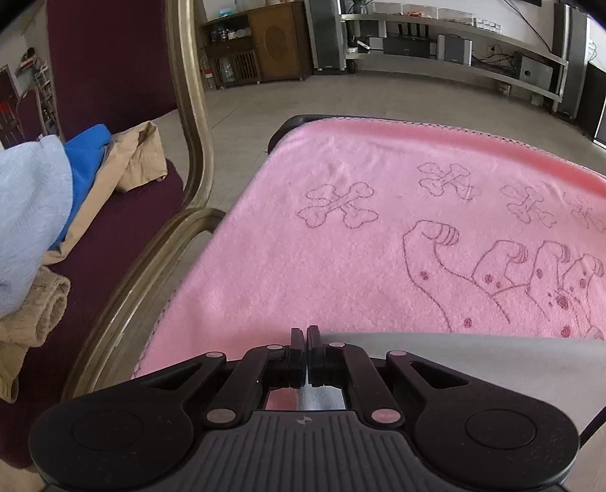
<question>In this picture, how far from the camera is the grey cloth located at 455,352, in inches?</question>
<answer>The grey cloth located at 455,352 sits about 5.2 inches away.</answer>
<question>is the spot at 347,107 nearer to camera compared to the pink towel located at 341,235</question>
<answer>nope</answer>
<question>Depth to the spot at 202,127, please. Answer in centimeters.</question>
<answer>Maybe 26.0 centimeters.</answer>
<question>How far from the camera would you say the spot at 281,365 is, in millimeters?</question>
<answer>99 millimeters from the camera.</answer>
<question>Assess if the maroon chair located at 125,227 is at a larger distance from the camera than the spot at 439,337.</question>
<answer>yep</answer>
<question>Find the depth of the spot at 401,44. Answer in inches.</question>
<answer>Estimated at 54.4 inches.</answer>
